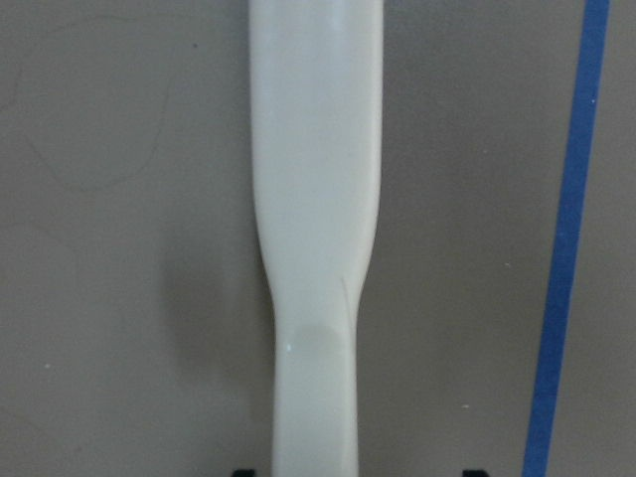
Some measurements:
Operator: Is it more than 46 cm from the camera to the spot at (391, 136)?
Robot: No.
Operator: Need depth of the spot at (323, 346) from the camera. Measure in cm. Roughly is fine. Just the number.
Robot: 15
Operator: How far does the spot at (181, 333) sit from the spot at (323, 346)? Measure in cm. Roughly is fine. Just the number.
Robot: 7
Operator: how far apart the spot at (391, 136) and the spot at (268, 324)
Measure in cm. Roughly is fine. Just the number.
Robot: 9
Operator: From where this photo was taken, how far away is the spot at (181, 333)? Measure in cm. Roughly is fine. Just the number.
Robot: 19
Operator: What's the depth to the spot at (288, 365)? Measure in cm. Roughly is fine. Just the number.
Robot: 16
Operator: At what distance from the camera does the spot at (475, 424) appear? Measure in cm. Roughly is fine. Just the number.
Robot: 19
